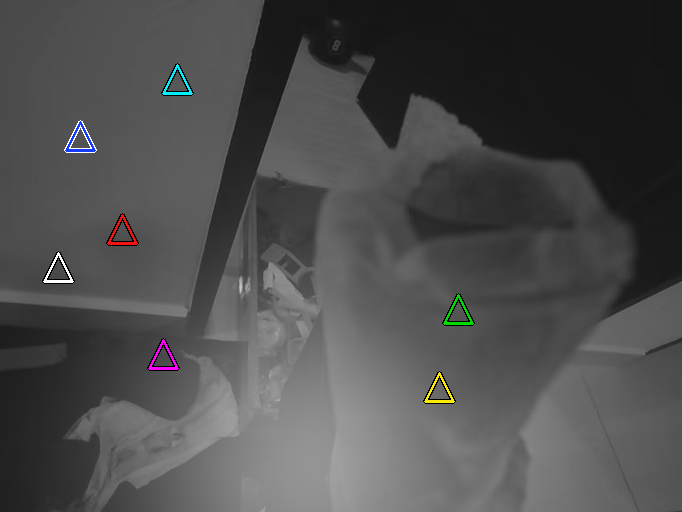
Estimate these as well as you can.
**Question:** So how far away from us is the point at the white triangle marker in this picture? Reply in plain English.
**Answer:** Measured from the camera, the point at the white triangle marker is 556mm away.

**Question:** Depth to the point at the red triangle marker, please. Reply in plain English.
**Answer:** The point at the red triangle marker lies at roughly 497mm from the camera.

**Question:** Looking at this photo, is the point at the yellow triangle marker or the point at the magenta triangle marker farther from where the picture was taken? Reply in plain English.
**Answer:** Given the point at the yellow triangle marker and the point at the magenta triangle marker, the farther one from the lens is the point at the magenta triangle marker.

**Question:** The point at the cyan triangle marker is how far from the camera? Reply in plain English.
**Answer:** The camera sees the point at the cyan triangle marker at a depth of 336mm.

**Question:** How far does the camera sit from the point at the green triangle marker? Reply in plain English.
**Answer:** Looking through the camera, the point at the green triangle marker is about 100mm away.

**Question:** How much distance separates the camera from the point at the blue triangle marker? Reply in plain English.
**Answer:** Measured from the camera, the point at the blue triangle marker is 378mm away.

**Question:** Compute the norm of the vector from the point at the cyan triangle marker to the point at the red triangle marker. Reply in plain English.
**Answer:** Going straight from the point at the cyan triangle marker to the point at the red triangle marker covers 230mm.

